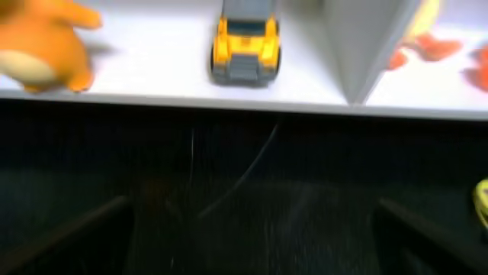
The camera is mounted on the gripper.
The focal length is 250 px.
What is the fingertip distance to the yellow duck plush?
Options: 30cm | 62cm | 7cm | 15cm
=> 30cm
How far does the round orange toy located at (44,61) sit to either side of the jaws?
Options: left by 16cm | right by 16cm
=> left by 16cm
From fingertips to the yellow truck located at (246,49), what's the distance?
Options: 71cm | 15cm | 33cm
=> 15cm
Where is the round orange toy located at (44,61) vertically relative to where my hand is pointing, in the wrist camera image?
Options: down by 4cm | up by 4cm
=> up by 4cm
What's the along-axis gap between the gripper tips and the round orange toy located at (44,61)?
Options: 8cm | 18cm | 12cm
=> 12cm
